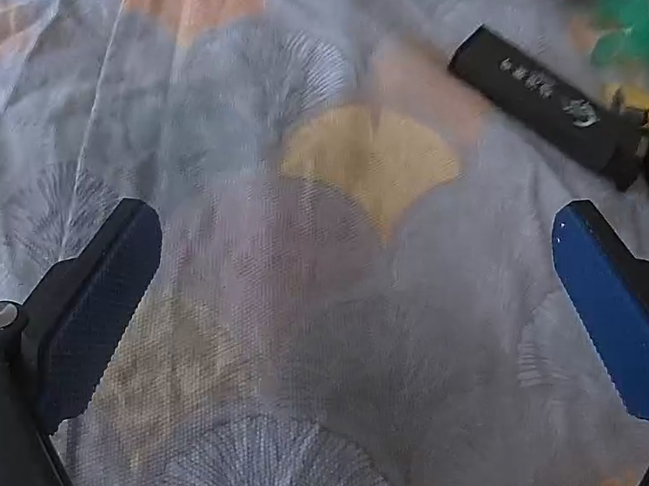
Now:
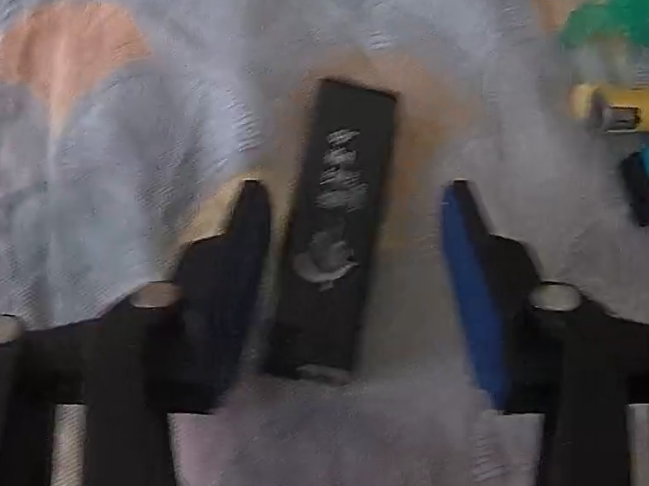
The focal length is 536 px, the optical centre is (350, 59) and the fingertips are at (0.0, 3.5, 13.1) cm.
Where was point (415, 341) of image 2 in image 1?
[471, 253]
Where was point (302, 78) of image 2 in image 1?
[390, 50]
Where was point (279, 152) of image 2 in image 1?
[371, 96]
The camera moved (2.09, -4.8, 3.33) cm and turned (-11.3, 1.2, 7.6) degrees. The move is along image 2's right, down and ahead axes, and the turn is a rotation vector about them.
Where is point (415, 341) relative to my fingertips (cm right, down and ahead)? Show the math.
Same point in image 1: (471, 253)
Lens distortion: too large to triangulate
Estimated depth ≈ 11.7 cm
Right of the camera ≈ 1.6 cm
Down from the camera ≈ 6.9 cm
From the fingertips = (right, down, depth) − fingertips = (1.6, 6.9, 11.7) − (0.0, 3.5, 13.1) = (1.6, 3.4, -1.4) cm
Between the fingers? no
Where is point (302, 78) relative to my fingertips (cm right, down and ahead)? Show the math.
Same point in image 1: (390, 50)
Lens distortion: small
Corrected for the turn = (390, 50) rotated by (11.3, -1.2, -7.6) degrees = (371, -62)
Shift in y = -62 − 78 = -140 px
Pixels from centre = -62 − 59 = -121 px
Depth = (focal length × move down − pixels from centre × move ahead) ÷ shift = (536 × (-4.8) − (-121) × 3.33) ÷ (-140) = (-2572.8 − (-402.93)) ÷ (-140) = -2169.87 ÷ (-140) = 15.5 cm
Right of the camera = (x − centre x) × depth ÷ focal length = (302 − 350) × 15.5 ÷ 536 = -1.4 cm
Down from the camera = (y − centre y) × depth ÷ focal length = (78 − 59) × 15.5 ÷ 536 = 0.5 cm
From the fingertips = (right, down, depth) − fingertips = (-1.4, 0.5, 15.5) − (0.0, 3.5, 13.1) = (-1.4, -3.0, 2.4) cm
Between the fingers? no
